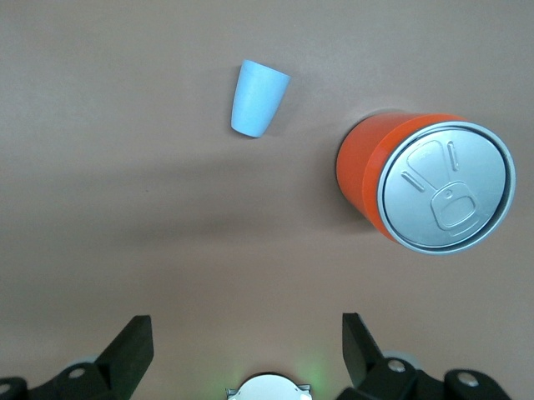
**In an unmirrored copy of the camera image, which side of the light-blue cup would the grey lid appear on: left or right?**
right

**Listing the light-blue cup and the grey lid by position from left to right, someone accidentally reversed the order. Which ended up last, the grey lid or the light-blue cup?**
the light-blue cup

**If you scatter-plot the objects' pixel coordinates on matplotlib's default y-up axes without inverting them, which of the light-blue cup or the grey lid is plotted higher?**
the grey lid

